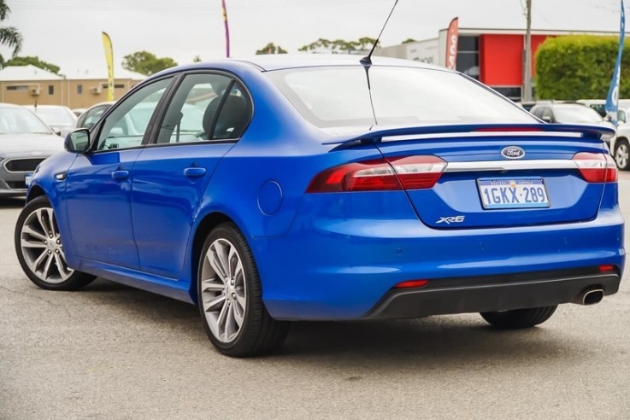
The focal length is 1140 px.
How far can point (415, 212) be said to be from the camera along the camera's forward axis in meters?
5.10

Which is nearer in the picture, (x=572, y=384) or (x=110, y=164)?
(x=572, y=384)

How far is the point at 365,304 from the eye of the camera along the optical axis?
5.11 meters

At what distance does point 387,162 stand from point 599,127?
3.96ft

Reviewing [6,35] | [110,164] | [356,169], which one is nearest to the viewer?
[356,169]

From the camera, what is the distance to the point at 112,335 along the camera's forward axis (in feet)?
21.2

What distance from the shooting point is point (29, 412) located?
15.5 ft

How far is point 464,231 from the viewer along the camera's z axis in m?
5.16

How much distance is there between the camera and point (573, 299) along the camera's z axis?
5535 millimetres

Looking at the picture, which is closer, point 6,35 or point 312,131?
point 312,131

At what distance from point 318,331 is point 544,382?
5.69ft

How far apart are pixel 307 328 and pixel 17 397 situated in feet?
6.97

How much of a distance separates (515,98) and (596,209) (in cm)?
5986

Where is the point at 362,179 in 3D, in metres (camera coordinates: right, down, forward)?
(0.21, -0.14, 5.07)

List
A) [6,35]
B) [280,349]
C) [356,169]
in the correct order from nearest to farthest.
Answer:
[356,169]
[280,349]
[6,35]

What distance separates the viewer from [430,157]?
5.11 m

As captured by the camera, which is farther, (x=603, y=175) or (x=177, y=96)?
(x=177, y=96)

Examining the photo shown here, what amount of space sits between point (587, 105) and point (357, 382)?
27.1m

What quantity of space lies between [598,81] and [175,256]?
49.7 m

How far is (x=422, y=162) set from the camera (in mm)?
5098

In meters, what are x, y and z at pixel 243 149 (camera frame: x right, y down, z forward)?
(-0.36, -0.30, 5.72)

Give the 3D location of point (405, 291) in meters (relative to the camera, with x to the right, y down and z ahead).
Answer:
(0.41, 0.37, 5.08)

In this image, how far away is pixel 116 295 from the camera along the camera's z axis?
26.3 feet
